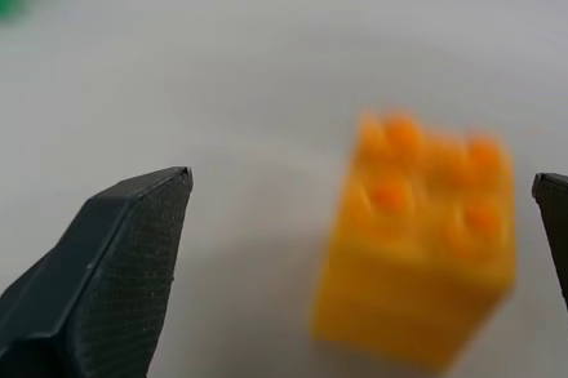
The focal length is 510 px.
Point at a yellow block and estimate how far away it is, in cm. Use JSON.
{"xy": [420, 265], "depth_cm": 8.8}
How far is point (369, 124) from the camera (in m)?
0.106
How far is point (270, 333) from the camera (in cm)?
10.6
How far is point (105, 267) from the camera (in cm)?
6.4
